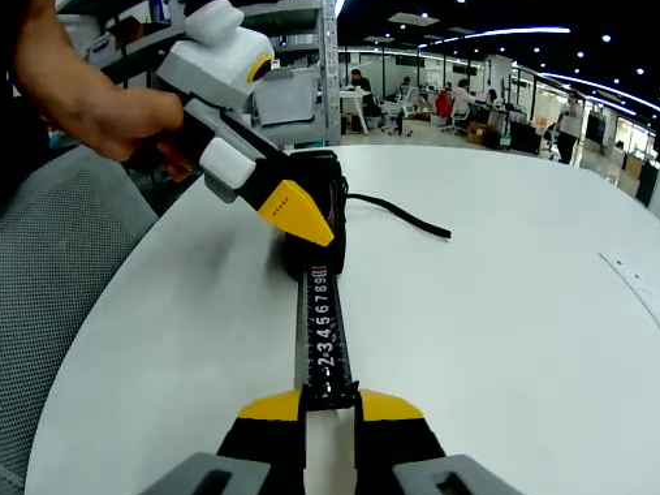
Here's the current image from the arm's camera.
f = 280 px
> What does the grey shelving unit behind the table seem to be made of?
It seems to be made of metal.
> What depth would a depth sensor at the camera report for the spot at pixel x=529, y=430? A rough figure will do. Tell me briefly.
0.10 metres, roughly.
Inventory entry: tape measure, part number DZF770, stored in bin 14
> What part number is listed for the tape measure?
DZF770
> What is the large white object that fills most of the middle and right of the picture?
a white table
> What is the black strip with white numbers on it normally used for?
It is used for measuring lengths.
